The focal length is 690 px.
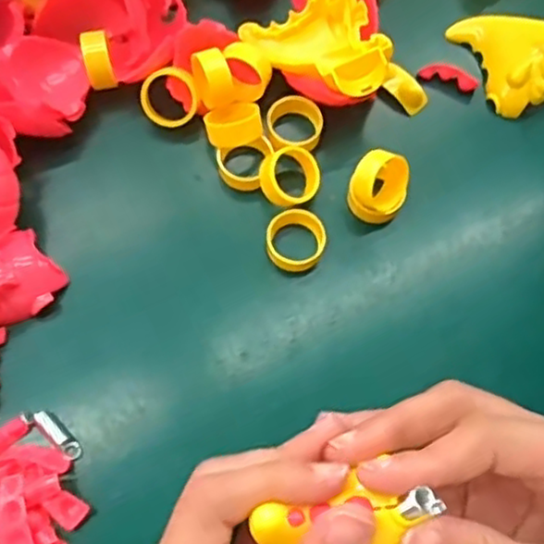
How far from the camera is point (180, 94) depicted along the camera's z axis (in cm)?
31.1

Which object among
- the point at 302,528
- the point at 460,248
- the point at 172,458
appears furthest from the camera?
the point at 460,248

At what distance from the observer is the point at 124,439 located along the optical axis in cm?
27.7

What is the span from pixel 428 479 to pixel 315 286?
0.118 metres

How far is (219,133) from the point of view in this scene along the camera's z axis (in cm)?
31.1

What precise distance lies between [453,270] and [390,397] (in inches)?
2.49

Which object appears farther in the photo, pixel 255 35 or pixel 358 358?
pixel 255 35

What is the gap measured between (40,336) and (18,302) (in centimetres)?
2.0

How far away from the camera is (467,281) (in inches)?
12.06

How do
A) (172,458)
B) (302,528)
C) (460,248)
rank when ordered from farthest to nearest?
(460,248) > (172,458) > (302,528)

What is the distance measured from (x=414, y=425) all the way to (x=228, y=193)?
0.144 metres

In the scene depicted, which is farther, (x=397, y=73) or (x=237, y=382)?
(x=397, y=73)

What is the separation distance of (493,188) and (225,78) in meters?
0.135

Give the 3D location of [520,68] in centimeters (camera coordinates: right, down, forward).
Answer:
(11.7, -9.6, 32.3)

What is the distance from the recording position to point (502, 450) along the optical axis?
0.206 meters

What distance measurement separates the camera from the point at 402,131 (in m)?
0.332

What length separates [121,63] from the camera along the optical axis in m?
0.332

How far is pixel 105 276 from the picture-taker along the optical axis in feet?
1.002

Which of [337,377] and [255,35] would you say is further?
[255,35]

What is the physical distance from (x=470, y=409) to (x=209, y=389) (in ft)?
0.365

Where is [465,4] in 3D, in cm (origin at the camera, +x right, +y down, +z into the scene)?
(10.4, -14.4, 37.0)

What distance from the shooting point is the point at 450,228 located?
0.314 meters

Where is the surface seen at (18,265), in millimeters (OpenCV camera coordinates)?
(-104, -3, 284)
